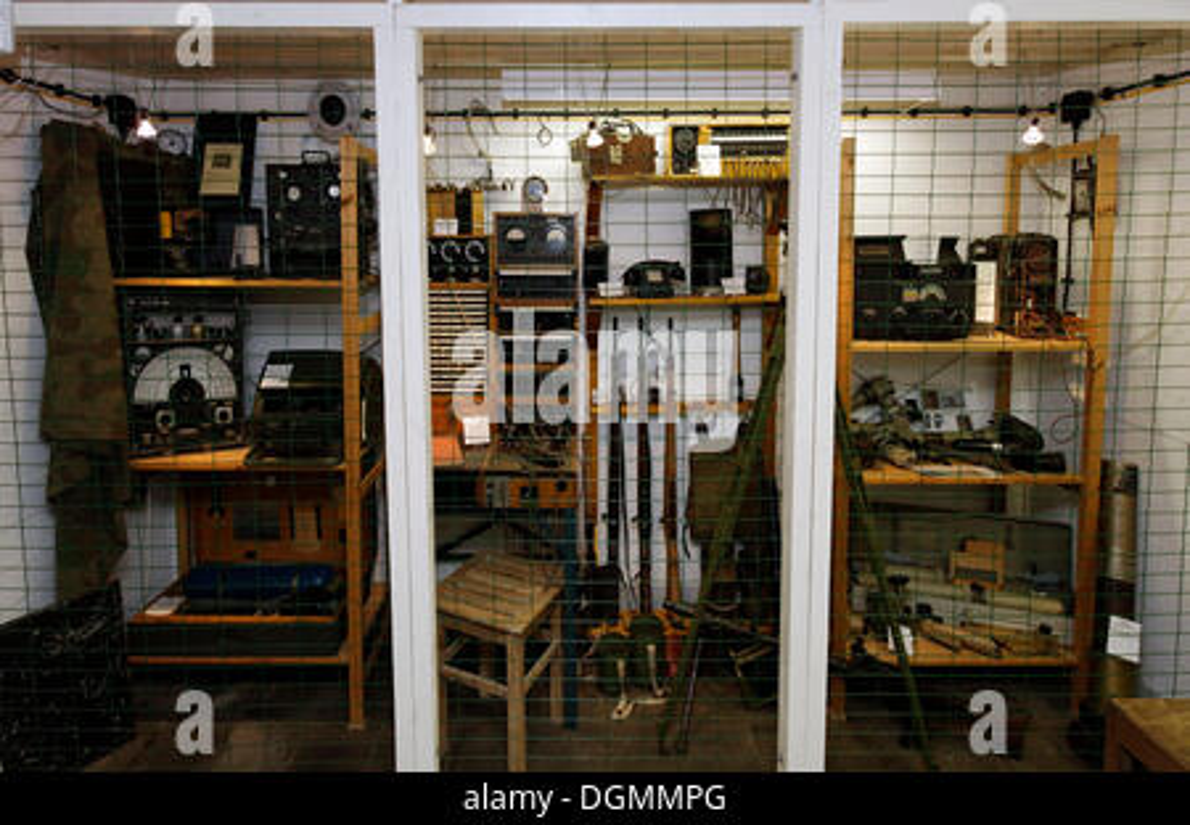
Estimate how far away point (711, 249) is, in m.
3.781
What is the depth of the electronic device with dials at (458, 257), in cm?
366.4
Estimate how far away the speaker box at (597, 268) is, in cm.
367.2
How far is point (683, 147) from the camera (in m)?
3.568
